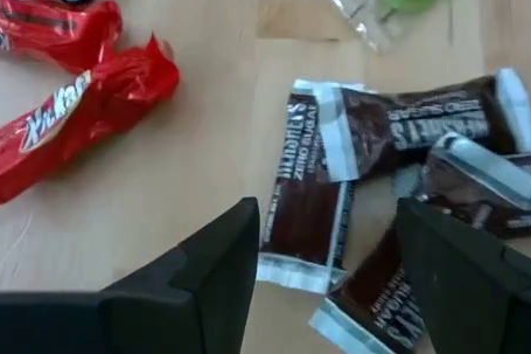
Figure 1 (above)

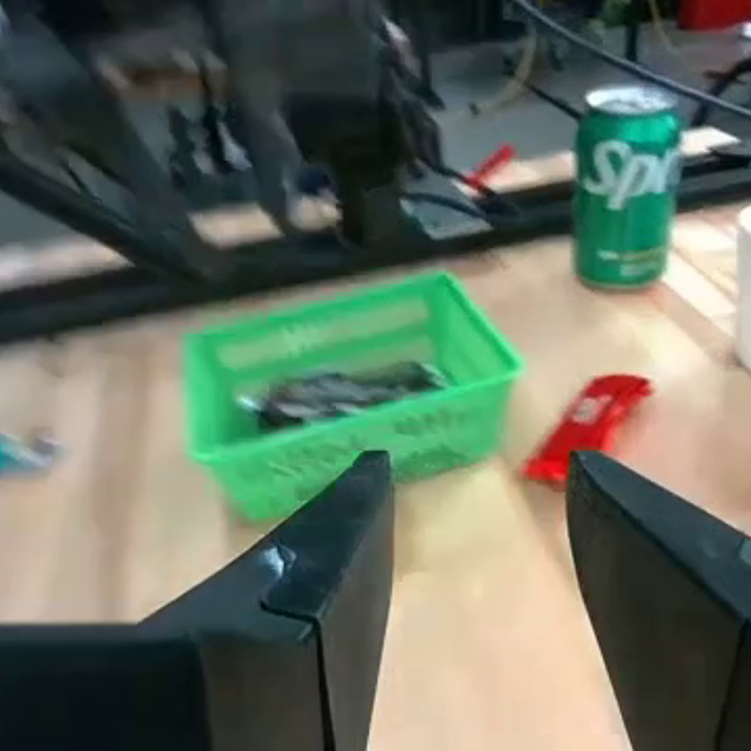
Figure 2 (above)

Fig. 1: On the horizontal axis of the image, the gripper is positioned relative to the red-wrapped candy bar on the right.
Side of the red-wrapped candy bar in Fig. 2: right.
